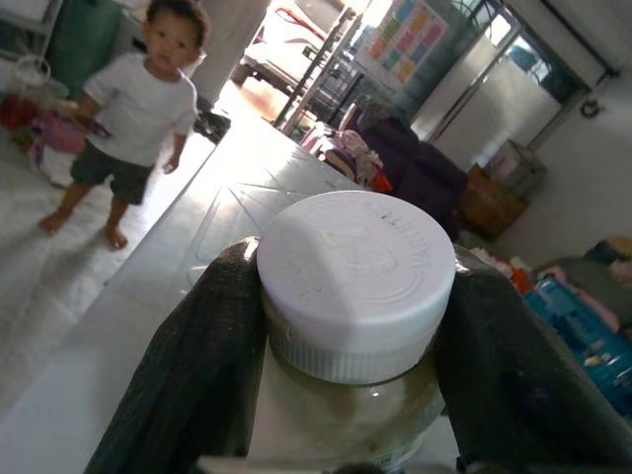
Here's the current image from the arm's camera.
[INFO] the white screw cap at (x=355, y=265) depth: 7.0 centimetres
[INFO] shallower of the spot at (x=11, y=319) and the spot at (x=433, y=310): The spot at (x=433, y=310)
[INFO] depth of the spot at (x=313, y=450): 8.2 centimetres
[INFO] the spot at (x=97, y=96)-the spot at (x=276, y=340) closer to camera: The spot at (x=276, y=340)
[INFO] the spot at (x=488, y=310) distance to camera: 6.4 centimetres
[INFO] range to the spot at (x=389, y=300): 6.4 centimetres
